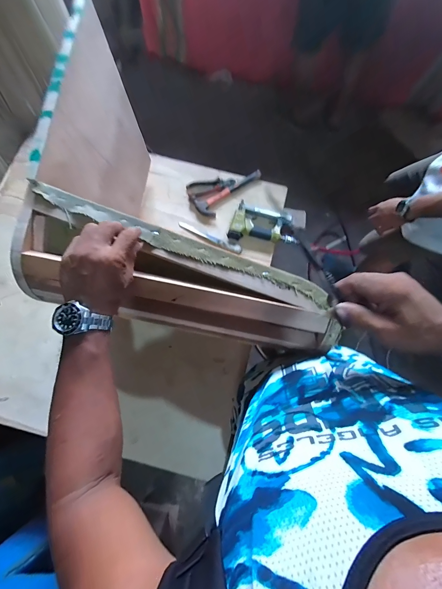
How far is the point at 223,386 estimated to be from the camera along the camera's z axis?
33.08 inches

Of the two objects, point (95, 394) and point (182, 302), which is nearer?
point (95, 394)

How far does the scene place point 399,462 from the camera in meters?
0.213

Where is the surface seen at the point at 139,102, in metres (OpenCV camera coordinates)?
(-0.563, -1.331, 1.907)

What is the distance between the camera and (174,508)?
1.214 meters

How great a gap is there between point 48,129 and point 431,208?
79.6 cm

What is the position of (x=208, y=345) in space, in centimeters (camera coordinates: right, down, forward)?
(-3.9, 15.9, 86.3)

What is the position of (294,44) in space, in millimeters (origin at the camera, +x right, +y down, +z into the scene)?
(444, -1506, 1657)

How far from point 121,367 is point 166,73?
1846 mm

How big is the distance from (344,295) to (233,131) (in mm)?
1934

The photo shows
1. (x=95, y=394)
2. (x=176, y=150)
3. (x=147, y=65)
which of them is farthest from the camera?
(x=176, y=150)

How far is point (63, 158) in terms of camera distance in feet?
1.619

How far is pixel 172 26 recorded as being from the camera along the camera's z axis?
1.512m

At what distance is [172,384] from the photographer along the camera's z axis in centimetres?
85.2

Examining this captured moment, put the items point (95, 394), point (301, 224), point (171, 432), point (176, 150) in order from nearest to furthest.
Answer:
point (95, 394) < point (171, 432) < point (301, 224) < point (176, 150)

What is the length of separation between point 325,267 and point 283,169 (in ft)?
3.150

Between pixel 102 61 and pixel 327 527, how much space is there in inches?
30.93

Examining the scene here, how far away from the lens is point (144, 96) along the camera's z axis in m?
1.877

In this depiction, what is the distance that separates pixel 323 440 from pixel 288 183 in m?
2.073

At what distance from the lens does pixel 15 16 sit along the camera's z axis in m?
0.784

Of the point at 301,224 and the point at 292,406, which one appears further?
the point at 301,224

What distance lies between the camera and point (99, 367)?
33.5 cm

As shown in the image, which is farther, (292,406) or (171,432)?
(171,432)
